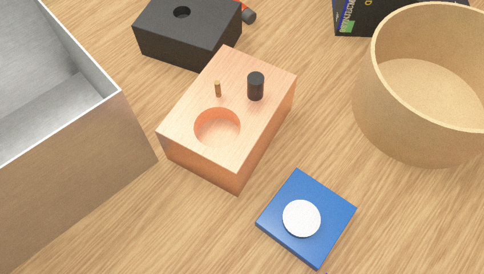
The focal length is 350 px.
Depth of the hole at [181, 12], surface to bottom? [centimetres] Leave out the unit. 1.1
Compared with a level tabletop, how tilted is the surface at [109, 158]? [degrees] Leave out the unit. 90
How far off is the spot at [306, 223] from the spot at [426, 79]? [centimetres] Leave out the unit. 21.1
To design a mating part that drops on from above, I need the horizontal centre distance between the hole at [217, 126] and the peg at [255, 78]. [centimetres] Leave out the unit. 4.5
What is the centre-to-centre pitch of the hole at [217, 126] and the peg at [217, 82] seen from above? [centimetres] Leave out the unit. 3.1
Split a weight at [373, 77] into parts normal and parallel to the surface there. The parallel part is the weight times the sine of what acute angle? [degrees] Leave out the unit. 90
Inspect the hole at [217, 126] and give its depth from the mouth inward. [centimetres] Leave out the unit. 1.8
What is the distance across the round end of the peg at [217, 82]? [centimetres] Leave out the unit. 0.5
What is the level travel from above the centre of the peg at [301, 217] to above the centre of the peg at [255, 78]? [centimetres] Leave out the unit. 10.4
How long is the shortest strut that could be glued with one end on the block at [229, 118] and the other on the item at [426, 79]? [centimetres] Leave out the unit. 5.9
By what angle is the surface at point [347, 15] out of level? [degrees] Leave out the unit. 90
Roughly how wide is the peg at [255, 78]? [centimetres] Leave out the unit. 1.4
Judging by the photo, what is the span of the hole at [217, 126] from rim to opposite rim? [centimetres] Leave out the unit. 3.9
